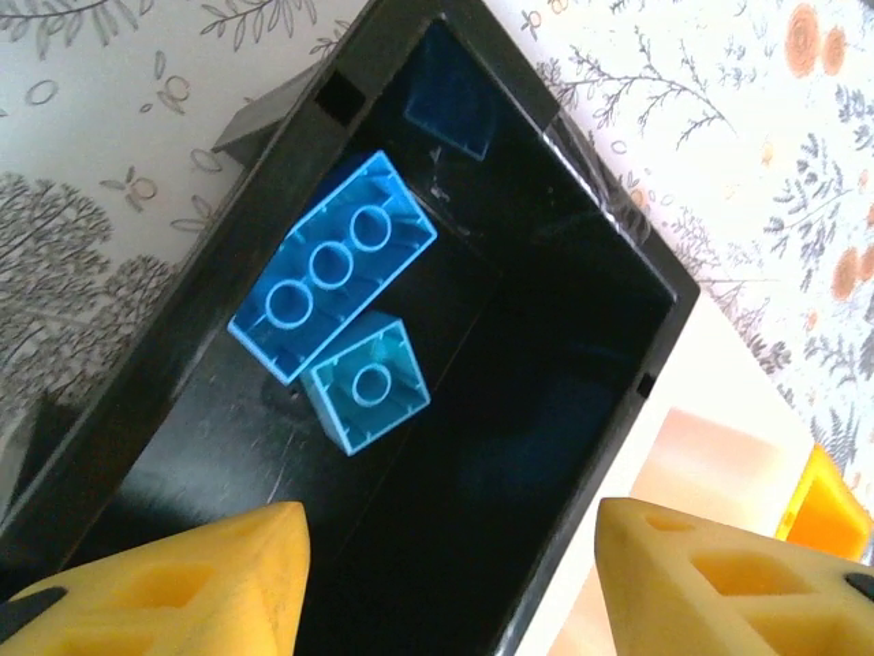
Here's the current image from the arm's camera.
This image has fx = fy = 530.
Operator: Down or up in the picture: which way must the black bin seen at (x=546, y=410) go to end up at the long blue brick seen at (x=332, y=283)?
Robot: up
Operator: Which lateral direction should the end effector move to line up with the small blue brick seen at (x=369, y=381)?
Robot: left
Operator: camera frame: the location of the small blue brick seen at (x=369, y=381) relative to the black bin seen at (x=546, y=410), as left/right, up/down, forward/back distances? Give it in centimeters. No need to be exact.
Robot: 5 cm to the left, then 1 cm up, then 0 cm forward
Operator: which way does the long blue brick seen at (x=332, y=283) need to move to get to the black bin seen at (x=546, y=410)? left or right?
Robot: right
Operator: Is advancing the gripper 20 cm enough to take its fingertips past the long blue brick seen at (x=332, y=283)? Answer yes or no.
Robot: yes
